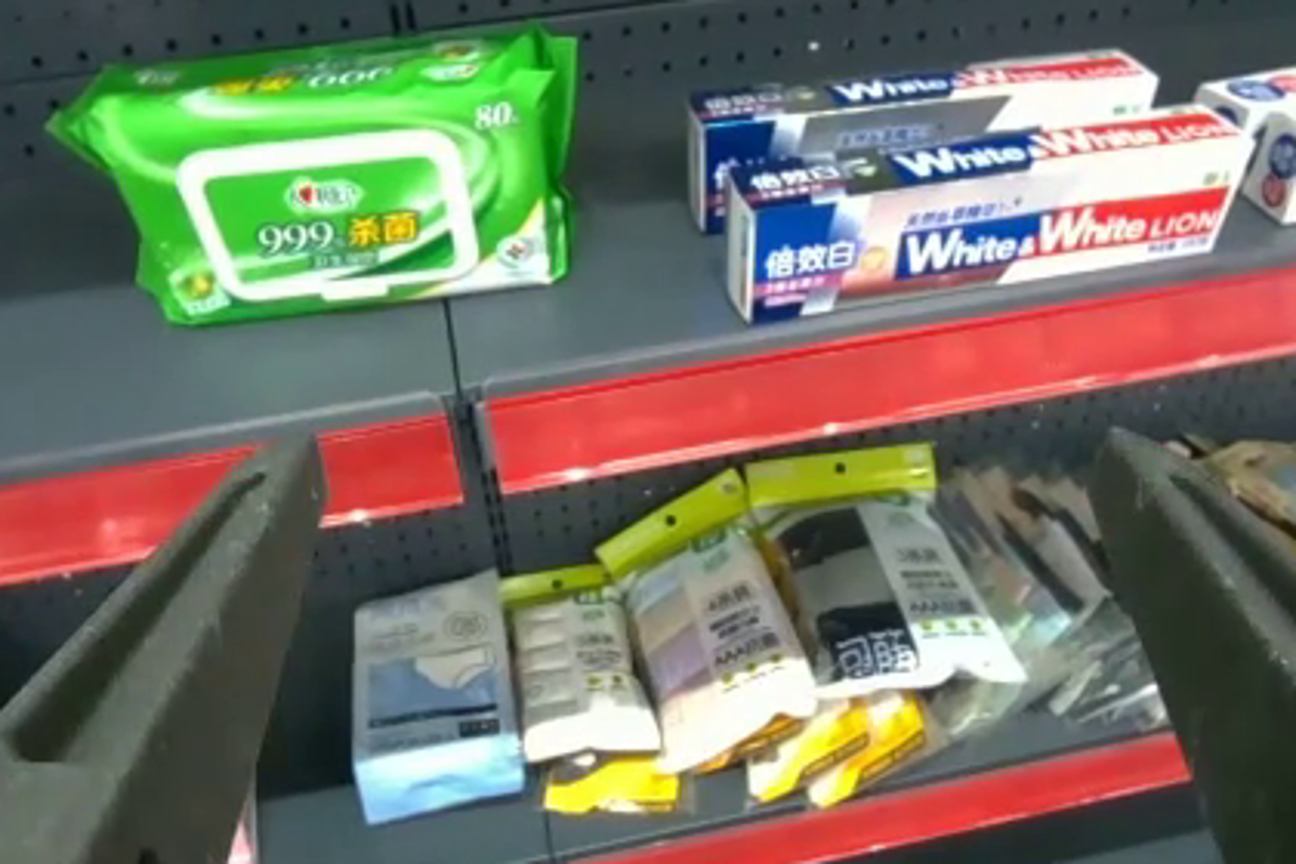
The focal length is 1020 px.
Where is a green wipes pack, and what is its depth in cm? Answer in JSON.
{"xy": [334, 174], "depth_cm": 41.8}
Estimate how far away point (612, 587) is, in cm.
84.4
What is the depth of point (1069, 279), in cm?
44.9
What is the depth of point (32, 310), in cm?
49.8
